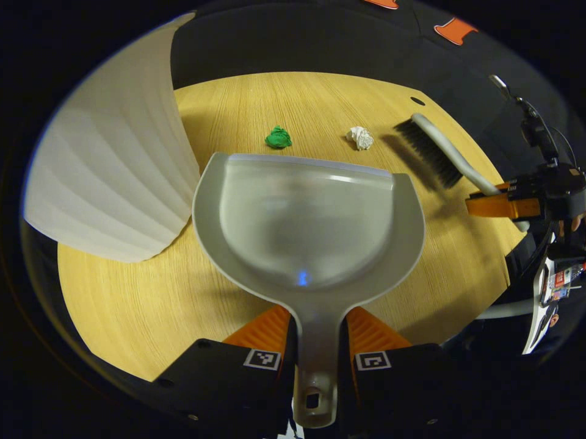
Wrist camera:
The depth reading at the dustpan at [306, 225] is 160 mm.
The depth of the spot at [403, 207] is 156 mm.
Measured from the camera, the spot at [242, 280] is 121 mm away.
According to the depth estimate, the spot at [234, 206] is 161 mm from the camera.
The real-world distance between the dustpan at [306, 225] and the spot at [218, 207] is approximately 77 mm.
